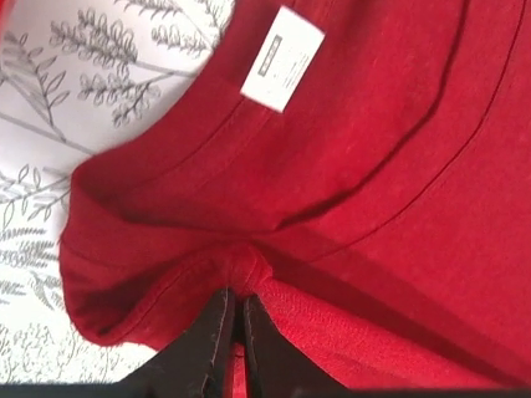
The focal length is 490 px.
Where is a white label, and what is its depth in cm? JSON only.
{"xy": [292, 40], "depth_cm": 14.4}
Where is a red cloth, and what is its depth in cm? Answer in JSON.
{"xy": [433, 223], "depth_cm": 18.9}
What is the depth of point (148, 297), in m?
0.178
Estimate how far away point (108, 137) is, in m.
0.158
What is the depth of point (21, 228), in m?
0.170
